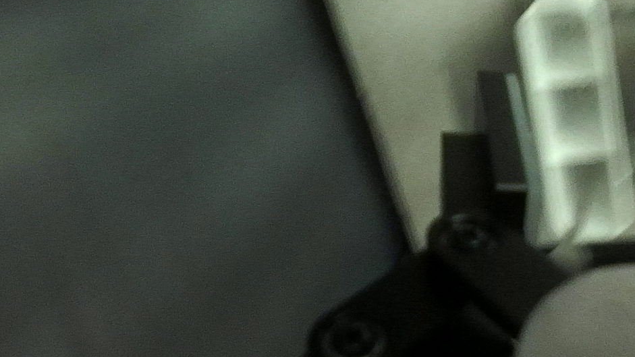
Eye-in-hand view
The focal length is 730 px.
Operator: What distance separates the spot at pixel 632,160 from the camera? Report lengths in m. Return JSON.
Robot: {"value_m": 0.510}
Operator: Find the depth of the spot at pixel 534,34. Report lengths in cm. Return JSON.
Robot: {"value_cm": 39.7}
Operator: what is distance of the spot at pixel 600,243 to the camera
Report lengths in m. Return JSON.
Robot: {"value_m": 0.551}
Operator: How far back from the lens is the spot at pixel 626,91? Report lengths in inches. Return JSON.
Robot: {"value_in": 19.0}
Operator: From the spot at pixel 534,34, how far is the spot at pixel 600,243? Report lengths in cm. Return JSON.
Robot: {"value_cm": 22.6}
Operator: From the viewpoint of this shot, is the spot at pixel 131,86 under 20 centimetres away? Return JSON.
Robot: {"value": false}
